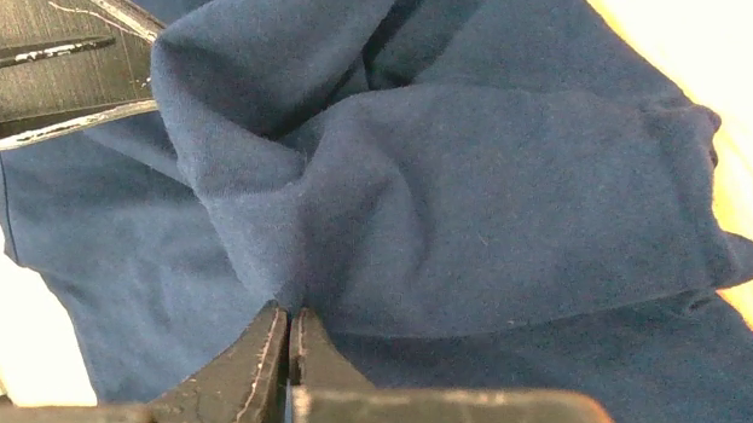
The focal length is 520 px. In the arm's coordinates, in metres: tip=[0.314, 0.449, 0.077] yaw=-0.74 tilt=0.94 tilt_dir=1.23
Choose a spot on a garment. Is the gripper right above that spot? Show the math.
Garment: at (417, 163)
Spot straight below the gripper: (354, 296)
Gap right in the image ≈ 0.030 m
Gap up in the image ≈ 0.043 m
Image right, in the arm's axes = (cos(yaw), sin(yaw)) = (cos(-0.74), sin(-0.74)) = (0.738, -0.674)
Image up, in the arm's axes = (-sin(yaw), cos(yaw)) = (0.674, 0.738)
Move = gap right × image right + gap up × image up = 0.030 × (0.738, -0.674) + 0.043 × (0.674, 0.738) = (0.051, 0.012) m
Target = tip + move = (0.314, 0.449) + (0.051, 0.012) = (0.365, 0.461) m
Length of the move = √(0.051² + 0.012²) = 0.052 m
Lined up (within 0.02 m)? 0.052 ≥ 0.02, so no
